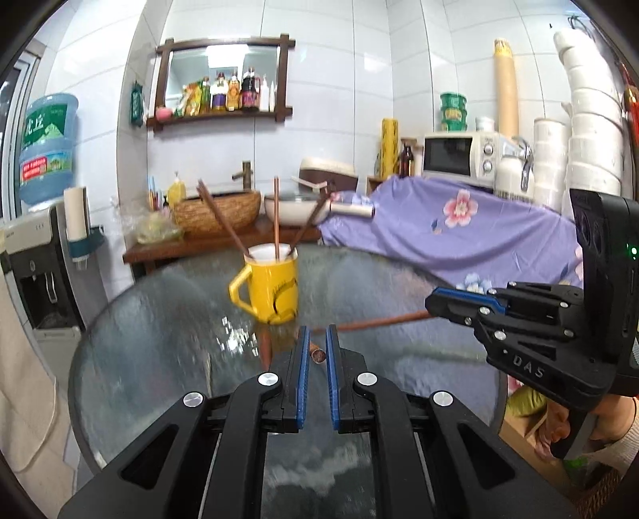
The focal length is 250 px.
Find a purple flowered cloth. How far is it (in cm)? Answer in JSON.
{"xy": [478, 240], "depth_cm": 72.3}
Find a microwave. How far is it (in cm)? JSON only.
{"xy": [469, 157], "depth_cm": 84.5}
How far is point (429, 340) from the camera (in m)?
0.342
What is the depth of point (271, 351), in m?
0.324
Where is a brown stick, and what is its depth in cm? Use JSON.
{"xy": [203, 191], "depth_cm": 32.9}
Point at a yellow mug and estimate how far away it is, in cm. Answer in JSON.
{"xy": [271, 280], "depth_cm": 35.9}
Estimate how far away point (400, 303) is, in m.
0.451
